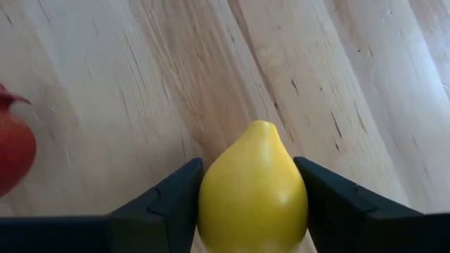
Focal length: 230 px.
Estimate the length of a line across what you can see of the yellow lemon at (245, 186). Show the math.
Physical span ≈ 3.8 cm
Opposite edges: (201, 186), (304, 186)
Span in the image = 304 - 201 = 103 px
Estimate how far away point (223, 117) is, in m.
0.11
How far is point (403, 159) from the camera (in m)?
0.12
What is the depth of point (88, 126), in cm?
10.5
